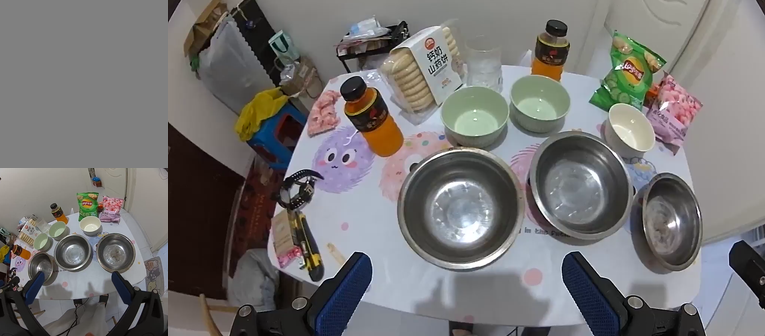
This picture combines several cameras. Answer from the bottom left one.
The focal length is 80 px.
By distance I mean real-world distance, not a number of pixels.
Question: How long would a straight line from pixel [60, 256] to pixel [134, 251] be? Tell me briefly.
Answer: Somewhere around 364 mm.

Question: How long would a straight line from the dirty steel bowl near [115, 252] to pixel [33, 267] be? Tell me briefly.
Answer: Somewhere around 469 mm.

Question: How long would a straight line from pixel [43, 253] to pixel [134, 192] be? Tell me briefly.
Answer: Somewhere around 1471 mm.

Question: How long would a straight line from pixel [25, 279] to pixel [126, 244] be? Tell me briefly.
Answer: Somewhere around 657 mm.

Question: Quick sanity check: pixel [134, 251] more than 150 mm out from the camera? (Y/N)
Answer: Y

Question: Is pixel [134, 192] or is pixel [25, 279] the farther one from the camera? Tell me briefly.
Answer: Pixel [134, 192] is the more distant one.

